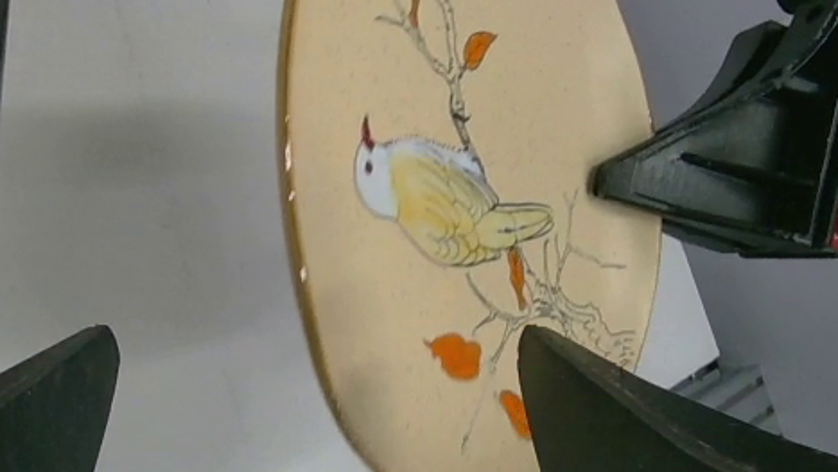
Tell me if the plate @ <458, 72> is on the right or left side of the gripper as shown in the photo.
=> right
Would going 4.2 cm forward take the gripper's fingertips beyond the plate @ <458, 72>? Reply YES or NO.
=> NO
